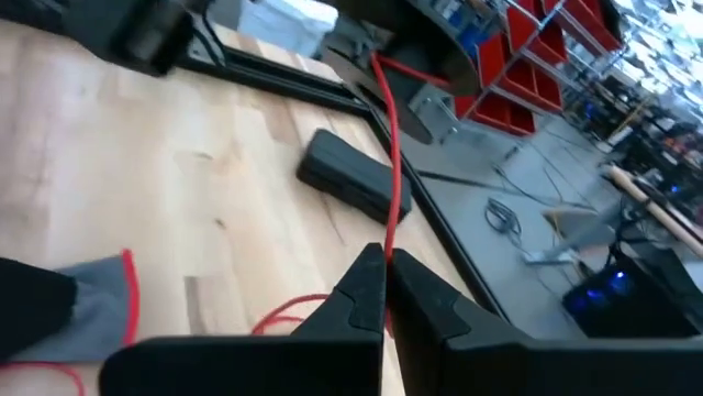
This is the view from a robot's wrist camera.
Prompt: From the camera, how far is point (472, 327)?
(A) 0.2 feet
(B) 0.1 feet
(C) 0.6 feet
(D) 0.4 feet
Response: A

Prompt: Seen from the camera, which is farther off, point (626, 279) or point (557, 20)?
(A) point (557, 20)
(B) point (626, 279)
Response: A

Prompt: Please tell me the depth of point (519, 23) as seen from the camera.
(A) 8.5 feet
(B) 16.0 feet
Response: A

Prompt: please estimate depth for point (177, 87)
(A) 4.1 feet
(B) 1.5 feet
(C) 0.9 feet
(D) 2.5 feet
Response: B

